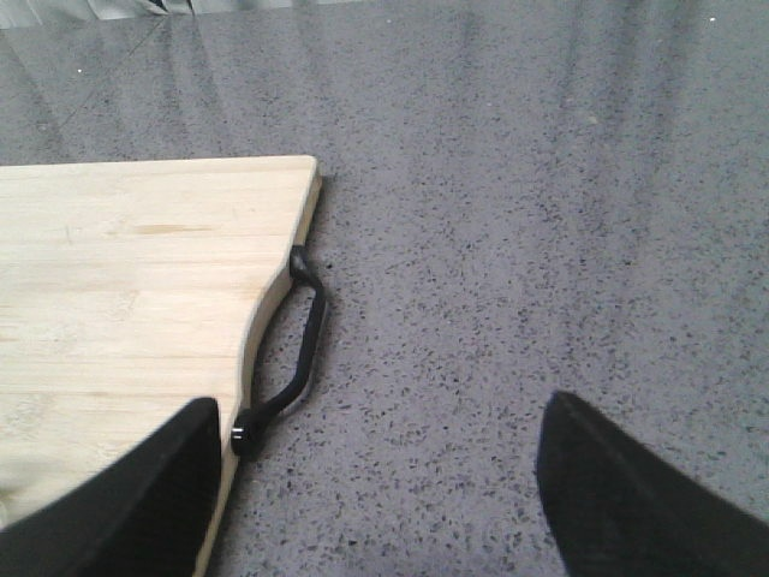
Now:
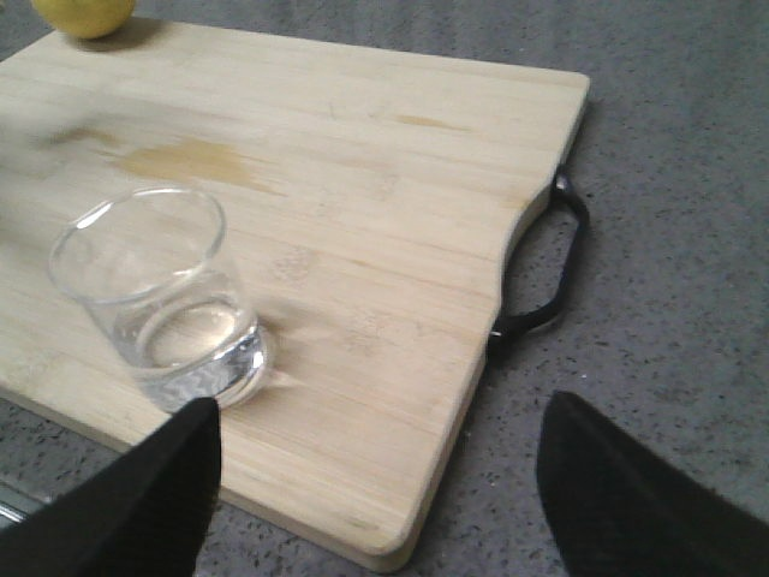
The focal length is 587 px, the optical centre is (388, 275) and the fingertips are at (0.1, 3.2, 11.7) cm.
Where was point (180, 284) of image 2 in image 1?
out of view
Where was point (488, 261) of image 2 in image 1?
[228, 358]
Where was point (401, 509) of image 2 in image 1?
out of view
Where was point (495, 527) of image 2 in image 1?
out of view
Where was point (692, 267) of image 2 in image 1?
[417, 313]
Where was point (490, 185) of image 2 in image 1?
[230, 280]
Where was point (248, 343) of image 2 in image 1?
out of view
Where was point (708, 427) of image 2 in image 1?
[436, 459]
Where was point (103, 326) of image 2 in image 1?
out of view
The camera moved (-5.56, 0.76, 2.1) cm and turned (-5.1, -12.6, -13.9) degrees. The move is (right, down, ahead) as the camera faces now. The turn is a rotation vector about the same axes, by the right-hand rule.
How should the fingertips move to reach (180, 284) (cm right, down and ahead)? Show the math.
Same point in image 1: out of view, so can't triangulate
Estimated depth ≈ 17.7 cm
Right of the camera = (x - centre x) * depth / focal length = (180 - 388) * 17.7 / 587 = -6.3 cm
Down from the camera = (y - centre y) * depth / focal length = (284 - 275) * 17.7 / 587 = 0.3 cm
From the fingertips = (right, down, depth) - fingertips = (-6.3, 0.3, 17.7) - (0.1, 3.2, 11.7) = (-6.4, -2.9, 6.0) cm
Is that point where the fingertips would close? no
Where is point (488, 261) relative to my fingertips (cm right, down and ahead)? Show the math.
Same point in image 1: (228, 358)
Lens distortion: small
With the camera's turn undone = (228, 358) rotated by (5.1, 12.6, 13.9) degrees = (352, 280)
Shift in x = 352 - 488 = -136 px
Pixels from centre = 352 - 388 = -36 px
Depth = (focal length * move right - pixels from centre * move ahead) / shift = (587 * (-5.56) - (-36) * 2.1) / (-136) = (-3263.72 - (-75.6)) / (-136) = -3188.12 / (-136) = 23.4 cm
Right of the camera = (x - centre x) * depth / focal length = (488 - 388) * 23.4 / 587 = 4.0 cm
Down from the camera = (y - centre y) * depth / focal length = (261 - 275) * 23.4 / 587 = -0.6 cm
From the fingertips = (right, down, depth) - fingertips = (4.0, -0.6, 23.4) - (0.1, 3.2, 11.7) = (3.9, -3.8, 11.7) cm
Is that point where the fingertips would close? no
